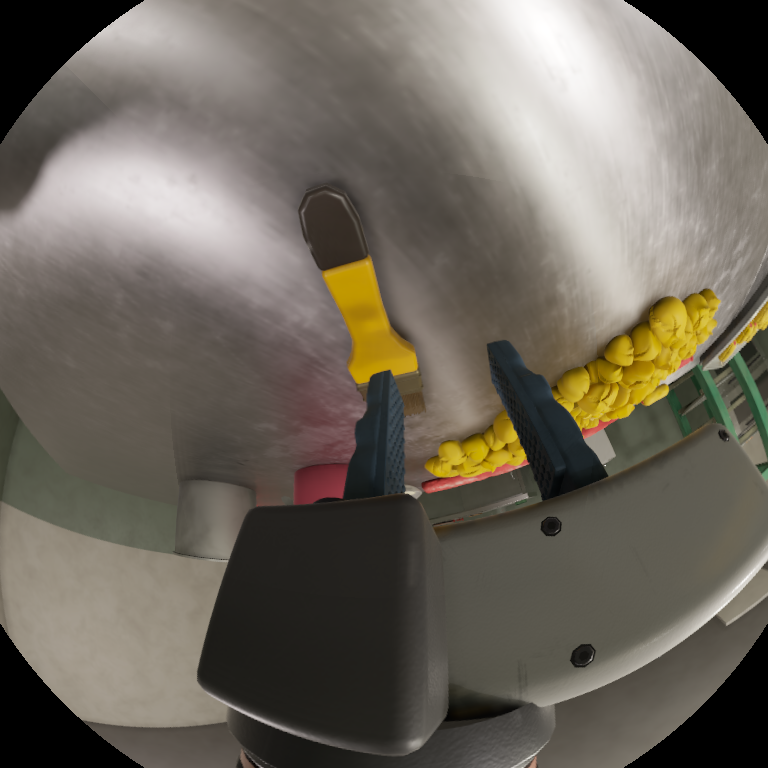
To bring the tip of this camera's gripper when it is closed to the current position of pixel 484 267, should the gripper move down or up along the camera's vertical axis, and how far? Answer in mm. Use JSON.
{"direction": "up", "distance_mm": 63}

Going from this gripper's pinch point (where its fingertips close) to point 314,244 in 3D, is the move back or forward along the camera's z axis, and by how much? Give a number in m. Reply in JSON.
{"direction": "back", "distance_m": 0.039}

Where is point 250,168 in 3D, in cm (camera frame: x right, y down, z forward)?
(-5.0, -8.1, 7.1)

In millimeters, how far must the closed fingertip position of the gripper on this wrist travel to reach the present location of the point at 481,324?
76

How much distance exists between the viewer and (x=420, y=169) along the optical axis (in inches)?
3.28

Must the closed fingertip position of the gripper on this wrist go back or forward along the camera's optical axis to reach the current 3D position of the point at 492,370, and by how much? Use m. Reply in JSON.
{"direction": "back", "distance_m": 0.018}

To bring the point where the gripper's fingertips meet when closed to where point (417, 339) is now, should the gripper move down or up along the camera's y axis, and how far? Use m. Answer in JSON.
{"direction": "up", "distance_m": 0.030}

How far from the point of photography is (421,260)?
123 mm

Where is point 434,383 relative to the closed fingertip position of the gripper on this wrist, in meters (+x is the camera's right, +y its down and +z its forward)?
(0.035, -0.001, 0.087)

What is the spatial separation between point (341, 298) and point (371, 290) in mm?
15

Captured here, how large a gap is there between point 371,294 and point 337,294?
0.053 feet

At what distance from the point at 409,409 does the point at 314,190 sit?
187mm

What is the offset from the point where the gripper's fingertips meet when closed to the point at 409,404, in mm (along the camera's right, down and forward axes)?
(14, 16, 90)

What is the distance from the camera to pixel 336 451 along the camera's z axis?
1.093 feet

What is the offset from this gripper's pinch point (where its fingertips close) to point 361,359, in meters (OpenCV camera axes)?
(-0.021, -0.016, 0.029)

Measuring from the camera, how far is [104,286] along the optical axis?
8.7 centimetres

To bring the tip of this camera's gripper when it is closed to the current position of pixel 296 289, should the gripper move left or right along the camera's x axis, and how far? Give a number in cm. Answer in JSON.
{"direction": "left", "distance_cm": 5.1}

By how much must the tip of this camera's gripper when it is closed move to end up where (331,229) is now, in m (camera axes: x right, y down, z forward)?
(-0.028, -0.061, -0.043)

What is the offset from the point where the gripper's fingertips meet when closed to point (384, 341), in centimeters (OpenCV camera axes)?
(-0.7, -2.5, 1.8)

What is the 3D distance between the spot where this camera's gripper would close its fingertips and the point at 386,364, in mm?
40
